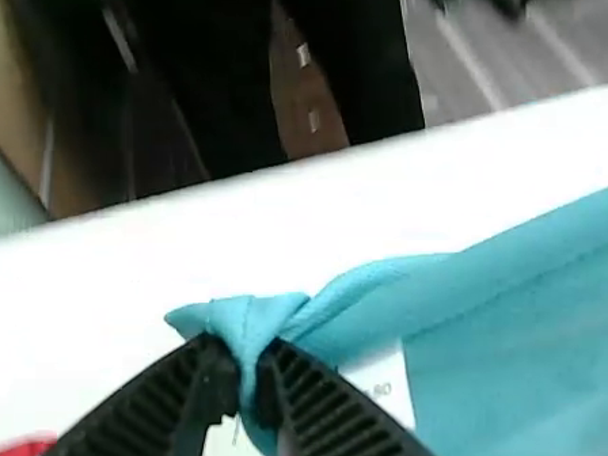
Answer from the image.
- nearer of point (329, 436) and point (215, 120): Point (329, 436)
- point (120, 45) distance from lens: 1.86 meters
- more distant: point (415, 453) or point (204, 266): Point (204, 266)
